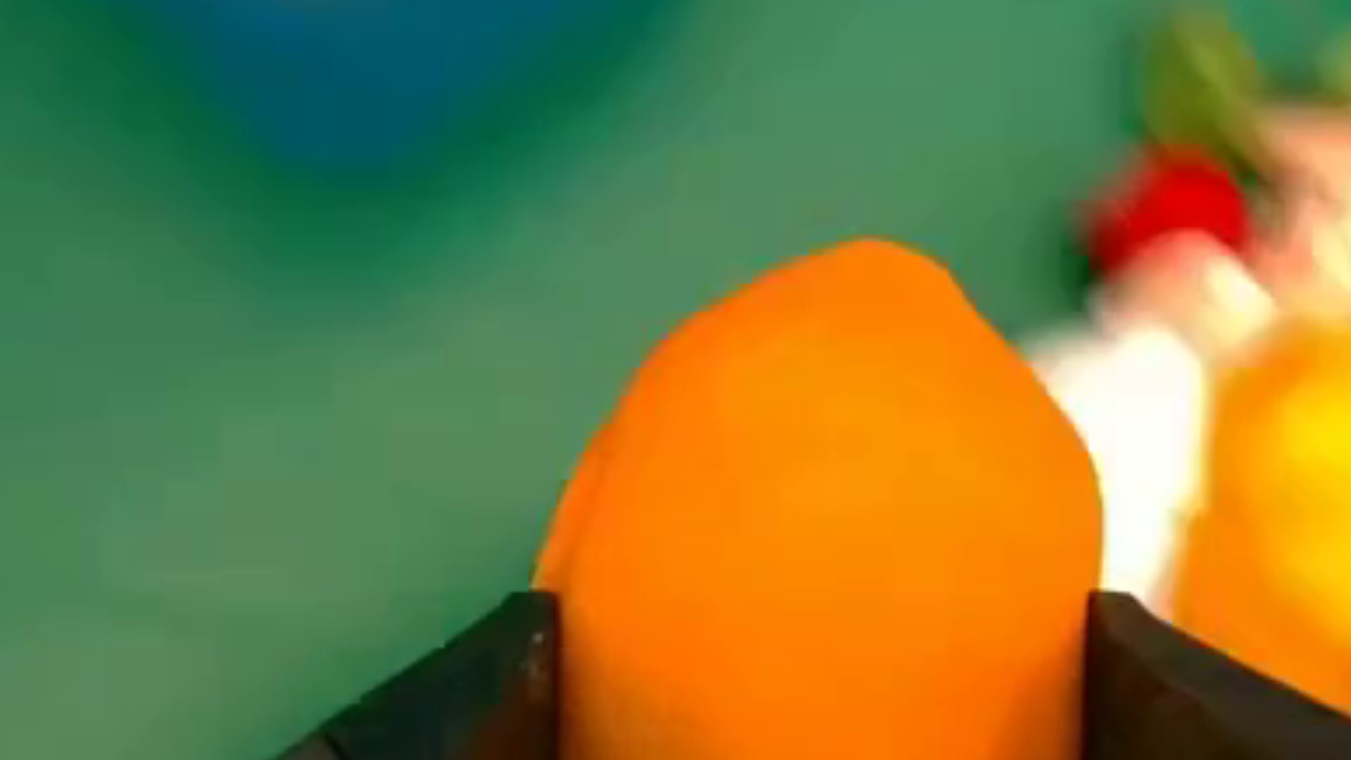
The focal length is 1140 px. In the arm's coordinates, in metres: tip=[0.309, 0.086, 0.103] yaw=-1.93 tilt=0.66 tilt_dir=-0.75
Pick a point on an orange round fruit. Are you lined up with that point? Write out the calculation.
Orange round fruit: at (817, 642)
Going straight down, the gripper lands at: (782, 646)
Offset right in the image ~ -0.005 m (measured parallel to the ground, though from here the point appears right of the landing spot)
Offset up in the image ~ -0.002 m
Image right, in the arm's axes = (cos(yaw), sin(yaw)) = (cos(-1.93), sin(-1.93)) = (-0.352, -0.936)
Image up, in the arm's axes = (-sin(yaw), cos(yaw)) = (0.936, -0.352)
Move = offset right * image right + offset up * image up = -0.005 * (-0.352, -0.936) + (-0.002) * (0.936, -0.352) = (0.000, 0.005) m
Goal = tip + move = (0.309, 0.086) + (0.000, 0.005) = (0.309, 0.091) m
Distance to move = sqrt(0.000**2 + 0.005**2) = 0.005 m
Lined up (within 0.02 m)? 0.005 < 0.02, so yes
